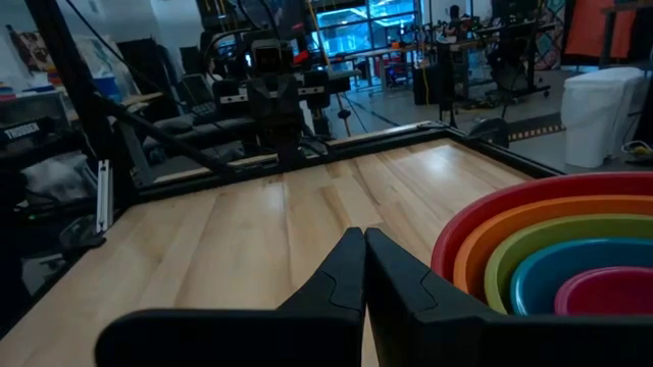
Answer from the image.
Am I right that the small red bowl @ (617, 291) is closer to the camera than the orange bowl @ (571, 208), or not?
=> yep
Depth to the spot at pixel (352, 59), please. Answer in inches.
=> 187.2
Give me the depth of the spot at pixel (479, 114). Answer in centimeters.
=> 359.9
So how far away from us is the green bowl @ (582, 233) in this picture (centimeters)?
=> 24.3
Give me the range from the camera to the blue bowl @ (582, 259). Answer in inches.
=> 9.1
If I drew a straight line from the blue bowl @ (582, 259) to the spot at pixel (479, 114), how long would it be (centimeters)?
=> 376.7
